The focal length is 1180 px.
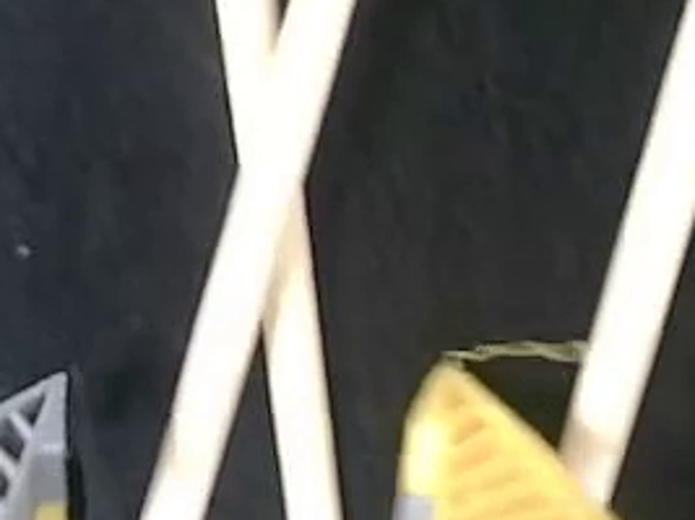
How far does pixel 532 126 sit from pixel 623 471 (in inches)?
1.48

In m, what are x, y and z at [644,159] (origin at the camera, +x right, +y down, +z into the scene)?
(0.029, -0.010, 0.123)

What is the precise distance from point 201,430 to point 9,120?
0.126 ft

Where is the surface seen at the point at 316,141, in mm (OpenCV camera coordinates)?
(-3, -12, 120)

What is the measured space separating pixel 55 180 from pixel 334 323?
0.107 ft

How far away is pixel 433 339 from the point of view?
0.413ft

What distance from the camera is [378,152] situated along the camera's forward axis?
121 mm

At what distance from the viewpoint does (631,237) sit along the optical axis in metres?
0.12

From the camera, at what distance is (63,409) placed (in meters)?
0.12

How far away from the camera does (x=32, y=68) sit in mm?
116

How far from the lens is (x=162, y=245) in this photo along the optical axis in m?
0.12

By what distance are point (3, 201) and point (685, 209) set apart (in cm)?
6.8

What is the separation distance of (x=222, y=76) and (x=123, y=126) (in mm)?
11

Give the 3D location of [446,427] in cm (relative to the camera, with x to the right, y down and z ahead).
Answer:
(0.9, 1.6, 11.9)

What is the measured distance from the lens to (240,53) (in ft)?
0.39

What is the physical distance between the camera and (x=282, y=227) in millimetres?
121

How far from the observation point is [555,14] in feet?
0.39

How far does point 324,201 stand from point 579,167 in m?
0.03
